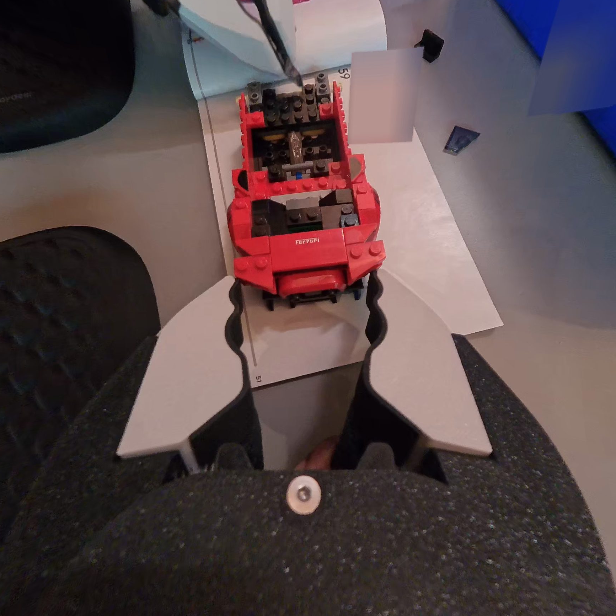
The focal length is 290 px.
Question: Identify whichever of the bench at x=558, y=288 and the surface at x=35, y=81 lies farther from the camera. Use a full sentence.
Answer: Of the bench at x=558, y=288 and the surface at x=35, y=81, the one farther from the camera is the surface at x=35, y=81.

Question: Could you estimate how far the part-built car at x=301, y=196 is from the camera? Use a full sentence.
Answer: From the lens, the part-built car at x=301, y=196 is about 14.7 cm away.

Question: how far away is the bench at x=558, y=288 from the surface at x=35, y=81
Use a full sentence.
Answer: The direct distance between the surface at x=35, y=81 and the bench at x=558, y=288 works out to 33.0 cm.

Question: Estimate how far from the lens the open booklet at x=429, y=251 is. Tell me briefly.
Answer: The depth of the open booklet at x=429, y=251 is 15.5 cm.

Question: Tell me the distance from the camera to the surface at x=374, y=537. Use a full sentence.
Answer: The surface at x=374, y=537 appears at a camera distance of 4.6 cm.

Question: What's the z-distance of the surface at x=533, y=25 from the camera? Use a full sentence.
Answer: The range from the camera to the surface at x=533, y=25 is 17.1 cm.

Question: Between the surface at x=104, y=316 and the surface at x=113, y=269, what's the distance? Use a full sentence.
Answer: The Euclidean distance from the surface at x=104, y=316 to the surface at x=113, y=269 measures 2.5 cm.

